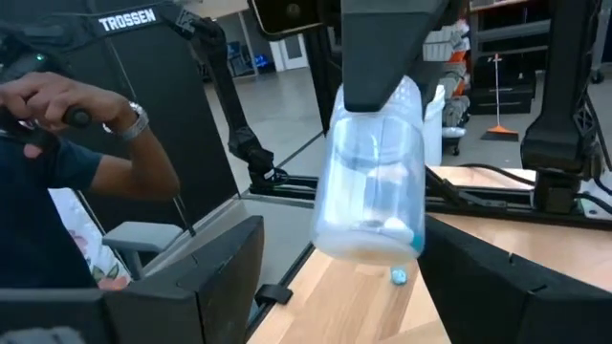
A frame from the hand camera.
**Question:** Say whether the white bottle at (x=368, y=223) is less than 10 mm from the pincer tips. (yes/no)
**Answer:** No.

